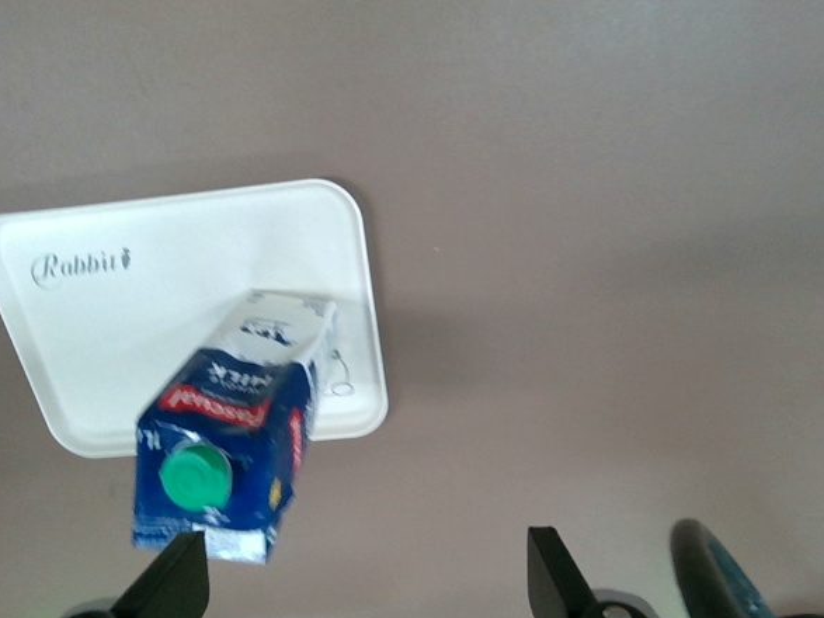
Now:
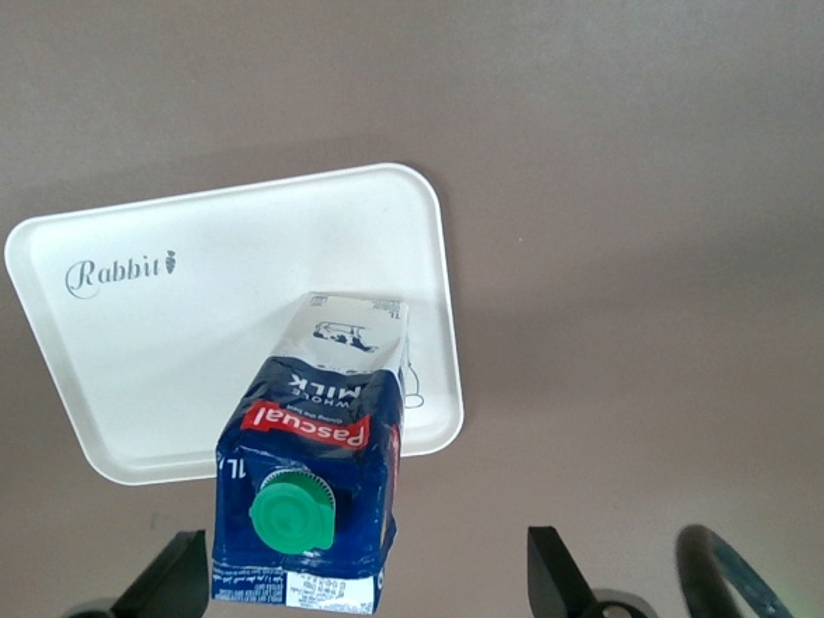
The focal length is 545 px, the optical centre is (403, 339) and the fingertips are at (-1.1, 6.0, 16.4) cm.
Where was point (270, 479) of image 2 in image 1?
[178, 450]
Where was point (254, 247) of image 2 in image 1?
[200, 248]
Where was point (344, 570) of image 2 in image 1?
[239, 526]
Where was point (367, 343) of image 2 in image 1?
[287, 338]
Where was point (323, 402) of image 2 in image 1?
[237, 389]
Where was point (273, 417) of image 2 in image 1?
[188, 400]
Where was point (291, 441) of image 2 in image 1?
[199, 420]
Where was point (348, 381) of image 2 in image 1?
[263, 371]
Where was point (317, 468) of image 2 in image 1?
[218, 442]
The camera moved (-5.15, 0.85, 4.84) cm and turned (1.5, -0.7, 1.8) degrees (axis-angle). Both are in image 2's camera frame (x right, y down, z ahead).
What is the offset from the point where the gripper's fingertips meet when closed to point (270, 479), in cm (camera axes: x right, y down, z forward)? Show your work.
Same point in image 1: (178, 450)
Lens distortion: small
With the camera's turn undone = (178, 450) rotated by (-1.5, 0.7, -1.8) degrees = (188, 471)
Disparity in x = 188 − 270 = -82 px
Pixels from centre = 188 − 403 = -215 px
Depth = (focal length × move right − pixels from centre × move ahead) ÷ disparity = (545 × (-5.15) − (-215) × 4.84) ÷ (-82) = (-2806.75 − (-1040.6)) ÷ (-82) = -1766.15 ÷ (-82) = 21.5 cm
Right of the camera = (x − centre x) × depth ÷ focal length = (270 − 403) × 21.5 ÷ 545 = -5.2 cm
Down from the camera = (y − centre y) × depth ÷ focal length = (479 − 339) × 21.5 ÷ 545 = 5.5 cm
From the fingertips = (right, down, depth) − fingertips = (-5.2, 5.5, 21.5) − (-1.1, 6.0, 16.4) = (-4.1, -0.5, 5.1) cm
Between the fingers? no
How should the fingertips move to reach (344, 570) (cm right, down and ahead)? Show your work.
Same point in image 1: (239, 526)
Lens distortion: small
With the camera's turn undone = (239, 526) rotated by (-1.5, 0.7, -1.8) degrees = (251, 546)
Disparity in x = 251 − 344 = -93 px
Pixels from centre = 251 − 403 = -152 px
Depth = (focal length × move right − pixels from centre × move ahead) ÷ disparity = (545 × (-5.15) − (-152) × 4.84) ÷ (-93) = (-2806.75 − (-735.68)) ÷ (-93) = -2071.07 ÷ (-93) = 22.3 cm
Right of the camera = (x − centre x) × depth ÷ focal length = (344 − 403) × 22.3 ÷ 545 = -2.4 cm
Down from the camera = (y − centre y) × depth ÷ focal length = (570 − 339) × 22.3 ÷ 545 = 9.5 cm
From the fingertips = (right, down, depth) − fingertips = (-2.4, 9.5, 22.3) − (-1.1, 6.0, 16.4) = (-1.3, 3.5, 5.9) cm
Between the fingers? no
